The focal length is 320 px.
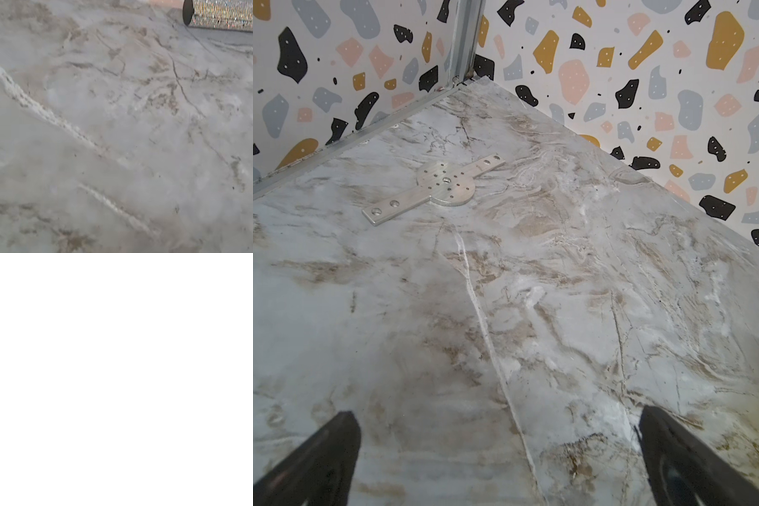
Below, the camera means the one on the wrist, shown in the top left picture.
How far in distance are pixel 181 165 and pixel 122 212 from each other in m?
0.064

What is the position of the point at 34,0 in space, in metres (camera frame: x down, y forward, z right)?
(-0.140, 0.403, -0.103)

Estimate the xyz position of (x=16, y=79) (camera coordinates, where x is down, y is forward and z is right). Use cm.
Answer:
(-4.0, 31.3, -9.5)

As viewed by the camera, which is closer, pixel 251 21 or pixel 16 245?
pixel 16 245

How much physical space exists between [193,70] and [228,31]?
115 mm

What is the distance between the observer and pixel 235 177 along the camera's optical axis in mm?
265

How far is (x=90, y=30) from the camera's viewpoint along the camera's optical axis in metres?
0.378

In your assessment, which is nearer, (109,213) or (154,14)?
(109,213)

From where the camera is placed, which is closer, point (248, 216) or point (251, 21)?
point (248, 216)

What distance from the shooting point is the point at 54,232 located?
0.734 ft

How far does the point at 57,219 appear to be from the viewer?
0.230 m

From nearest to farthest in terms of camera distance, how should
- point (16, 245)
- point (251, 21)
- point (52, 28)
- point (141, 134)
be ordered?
point (16, 245)
point (141, 134)
point (52, 28)
point (251, 21)

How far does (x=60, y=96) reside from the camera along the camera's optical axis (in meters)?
0.305

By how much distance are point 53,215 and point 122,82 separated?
0.474 ft

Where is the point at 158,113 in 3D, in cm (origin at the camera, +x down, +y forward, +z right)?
(-1.1, 30.4, 3.3)

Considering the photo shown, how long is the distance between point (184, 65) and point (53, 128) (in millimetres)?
162

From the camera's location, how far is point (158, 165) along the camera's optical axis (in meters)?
0.266

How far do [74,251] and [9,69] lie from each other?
0.584ft

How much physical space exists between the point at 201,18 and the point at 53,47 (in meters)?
0.182

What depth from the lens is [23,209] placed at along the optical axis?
0.232m

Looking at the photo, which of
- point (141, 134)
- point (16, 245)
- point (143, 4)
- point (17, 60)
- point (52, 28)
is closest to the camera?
point (16, 245)

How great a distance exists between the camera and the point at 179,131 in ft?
0.961

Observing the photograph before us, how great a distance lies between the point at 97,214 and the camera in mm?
234
